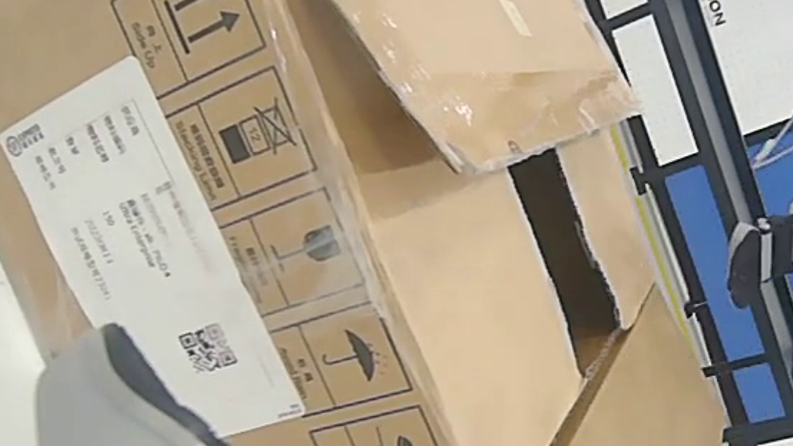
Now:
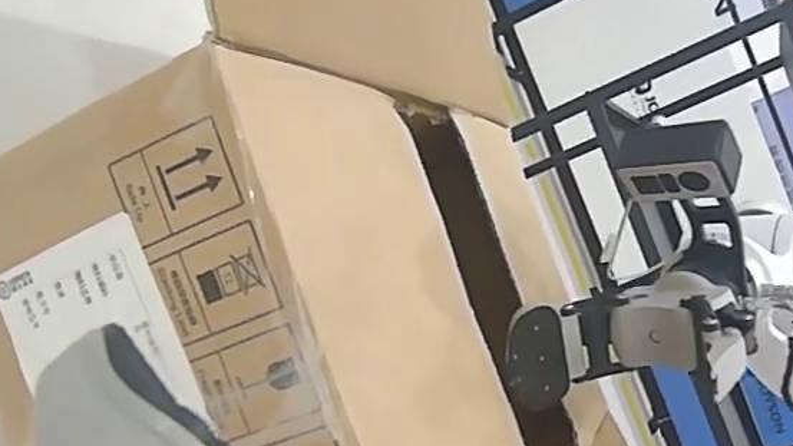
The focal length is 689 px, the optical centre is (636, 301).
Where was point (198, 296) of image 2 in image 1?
[222, 154]
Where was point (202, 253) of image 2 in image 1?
[224, 104]
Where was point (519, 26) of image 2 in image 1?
out of view
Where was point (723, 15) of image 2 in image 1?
out of view
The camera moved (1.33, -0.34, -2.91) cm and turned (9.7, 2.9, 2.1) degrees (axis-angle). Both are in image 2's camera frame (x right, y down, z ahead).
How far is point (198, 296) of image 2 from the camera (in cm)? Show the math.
Same point in image 1: (222, 154)
Lens distortion: too large to triangulate
Estimated depth ≈ 23.4 cm
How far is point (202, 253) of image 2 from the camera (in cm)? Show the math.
Same point in image 1: (224, 104)
Lens distortion: too large to triangulate
Estimated depth ≈ 23.2 cm
